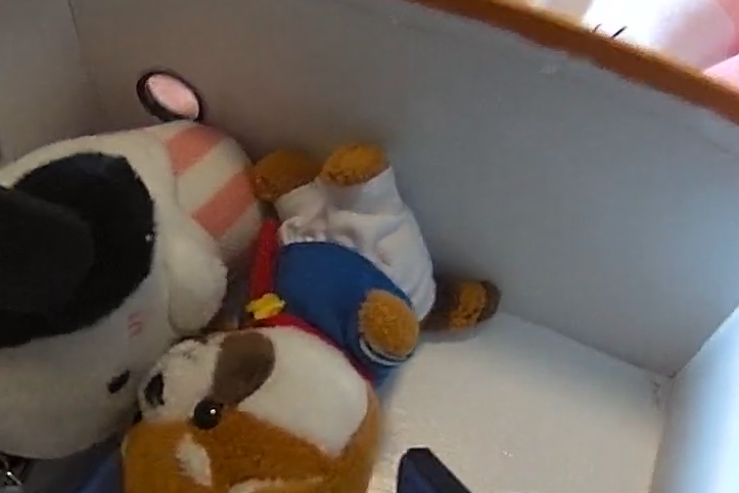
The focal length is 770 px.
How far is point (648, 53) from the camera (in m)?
0.142
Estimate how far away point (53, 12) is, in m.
0.199
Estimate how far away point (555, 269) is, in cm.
20.6
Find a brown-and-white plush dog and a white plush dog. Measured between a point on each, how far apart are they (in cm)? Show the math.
Brown-and-white plush dog: pixel (250, 452), depth ≈ 16.2 cm
White plush dog: pixel (11, 365), depth ≈ 16.3 cm
Difference in the image plane ≈ 5.6 cm
Depth difference = 16.3 - 16.2 = 0.1 cm
Distance = √(difference in the image plane² + depth difference²) = √(5.6² + 0.1²) = 5.6 cm
